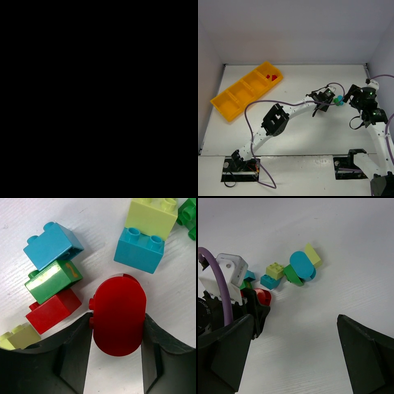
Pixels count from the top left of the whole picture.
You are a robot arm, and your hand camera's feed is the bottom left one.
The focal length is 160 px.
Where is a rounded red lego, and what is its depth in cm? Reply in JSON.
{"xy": [119, 302], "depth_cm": 11.8}
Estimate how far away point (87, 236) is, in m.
0.14
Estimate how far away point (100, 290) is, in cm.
11.7
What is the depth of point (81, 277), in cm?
13.8
